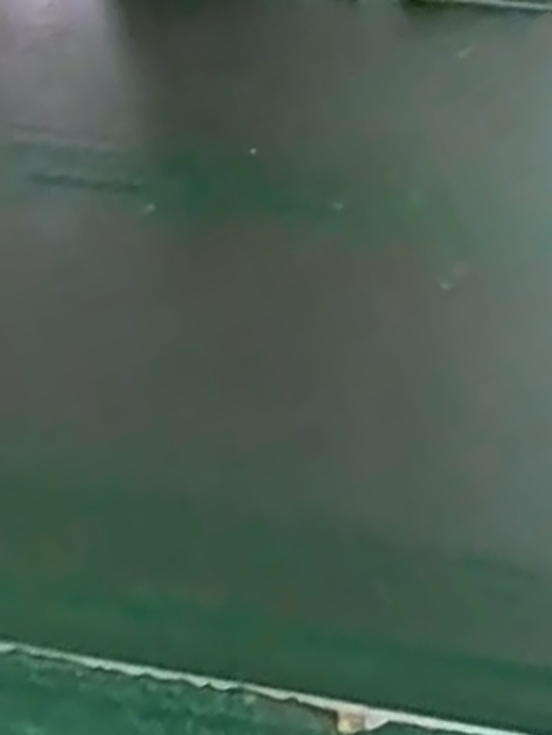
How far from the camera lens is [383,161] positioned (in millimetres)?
856

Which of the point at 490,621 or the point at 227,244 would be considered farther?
the point at 227,244

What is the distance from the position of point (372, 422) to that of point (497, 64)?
452 mm

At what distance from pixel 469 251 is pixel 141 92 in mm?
389

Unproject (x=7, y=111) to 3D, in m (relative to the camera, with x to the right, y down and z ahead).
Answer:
(-0.234, -0.224, 0.994)

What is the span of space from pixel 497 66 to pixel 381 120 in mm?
185

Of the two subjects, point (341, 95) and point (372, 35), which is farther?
point (372, 35)

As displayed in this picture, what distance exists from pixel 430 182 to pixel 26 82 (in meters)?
0.408

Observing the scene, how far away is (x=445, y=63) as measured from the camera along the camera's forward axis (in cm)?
101.3

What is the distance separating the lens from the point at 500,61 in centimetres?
102.2

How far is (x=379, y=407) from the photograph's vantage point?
730 mm

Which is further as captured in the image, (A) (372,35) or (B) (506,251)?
(A) (372,35)

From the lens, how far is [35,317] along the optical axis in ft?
2.855

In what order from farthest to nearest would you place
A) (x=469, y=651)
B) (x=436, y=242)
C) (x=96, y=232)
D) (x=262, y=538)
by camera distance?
1. (x=96, y=232)
2. (x=436, y=242)
3. (x=262, y=538)
4. (x=469, y=651)

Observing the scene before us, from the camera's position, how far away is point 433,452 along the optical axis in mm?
689

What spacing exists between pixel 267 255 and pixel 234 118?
17.2 cm

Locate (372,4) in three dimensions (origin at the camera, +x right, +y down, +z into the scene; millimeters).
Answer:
(99, -377, 1142)

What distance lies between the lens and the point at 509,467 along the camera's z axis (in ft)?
2.152

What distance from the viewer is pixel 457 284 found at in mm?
746

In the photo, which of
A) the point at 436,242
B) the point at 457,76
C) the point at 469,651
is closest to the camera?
the point at 469,651

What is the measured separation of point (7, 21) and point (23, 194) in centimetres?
29.4

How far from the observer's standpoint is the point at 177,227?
2.883 ft

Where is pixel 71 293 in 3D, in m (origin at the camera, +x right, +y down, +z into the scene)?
(-0.153, -0.057, 0.872)
